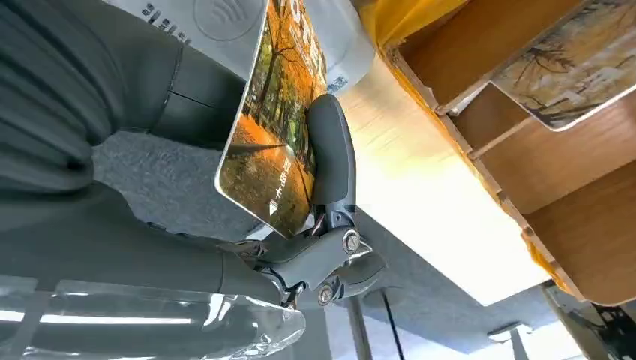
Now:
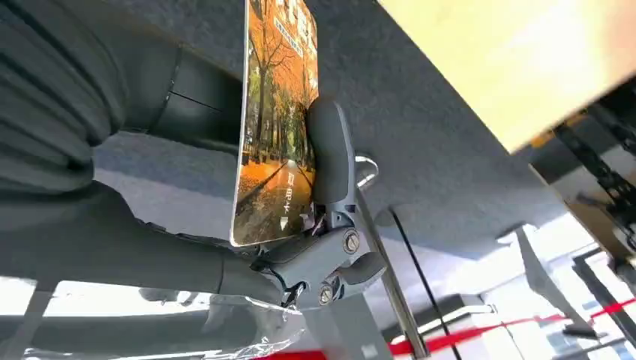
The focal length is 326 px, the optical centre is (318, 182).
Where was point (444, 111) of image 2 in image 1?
hidden
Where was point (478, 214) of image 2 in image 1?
[471, 308]
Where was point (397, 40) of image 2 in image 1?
hidden
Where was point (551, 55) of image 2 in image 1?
[519, 247]
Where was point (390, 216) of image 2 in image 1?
[380, 298]
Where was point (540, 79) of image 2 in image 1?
[510, 261]
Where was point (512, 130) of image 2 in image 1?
[486, 291]
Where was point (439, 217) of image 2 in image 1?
[431, 305]
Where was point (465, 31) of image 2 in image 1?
[440, 231]
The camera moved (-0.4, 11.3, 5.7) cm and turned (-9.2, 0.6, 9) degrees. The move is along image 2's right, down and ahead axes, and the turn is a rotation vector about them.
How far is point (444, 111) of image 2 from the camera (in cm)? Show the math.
Match in image 1: hidden, so can't triangulate
Depth by eye ≈ 151.8 cm
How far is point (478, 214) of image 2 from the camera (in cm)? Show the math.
Match in image 1: (471, 308)
Lens distortion: small
Corrected for the turn = (471, 308) rotated by (9.2, -0.6, -9) degrees = (474, 227)
Parallax in y = 227 - 214 = 13 px
Pixels from centre = 227 - 182 = 45 px
Depth = (focal length * move down - pixels from centre * move ahead) / parallax = (326 * 11.3 - 45 * 5.7) / 13 = (3683.8 - 256.5) / 13 = 3427.3 / 13 = 263.6 cm
